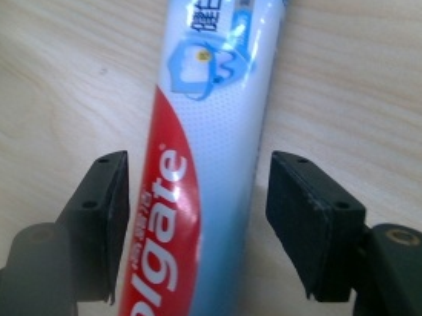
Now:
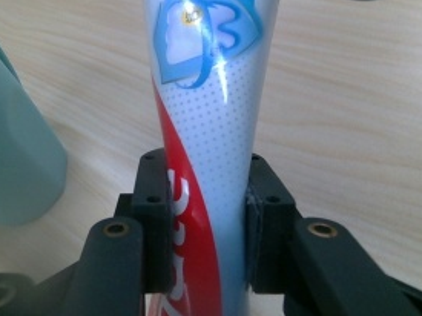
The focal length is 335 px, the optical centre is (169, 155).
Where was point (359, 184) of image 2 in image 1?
[372, 52]
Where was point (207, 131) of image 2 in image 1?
moved
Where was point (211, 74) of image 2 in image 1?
moved
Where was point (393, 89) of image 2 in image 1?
out of view
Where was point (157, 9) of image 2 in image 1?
moved
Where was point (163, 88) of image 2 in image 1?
moved
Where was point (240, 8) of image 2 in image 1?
moved
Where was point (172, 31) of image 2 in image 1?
moved
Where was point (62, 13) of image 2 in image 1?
out of view
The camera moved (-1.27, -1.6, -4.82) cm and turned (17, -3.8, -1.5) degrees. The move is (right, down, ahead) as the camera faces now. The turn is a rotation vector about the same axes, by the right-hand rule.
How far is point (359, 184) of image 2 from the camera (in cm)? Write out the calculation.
Same point in image 1: (372, 52)
Lens distortion: small
With the camera's turn undone = (372, 52) rotated by (-17, 3.8, 1.5) degrees = (395, 158)
Parallax in x = 395 - 359 = 36 px
Pixels from centre = 395 - 169 = 226 px
Depth = (focal length × move right - pixels from centre × move ahead) / parallax = (335 × (-1.27) - 226 × (-4.82)) / 36 = (-425.45 - (-1089.32)) / 36 = 663.87 / 36 = 18.4 cm
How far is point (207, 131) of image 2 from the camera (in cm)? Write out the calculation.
Same point in image 1: it moved, so can't triangulate
Estimated depth ≈ 8.1 cm
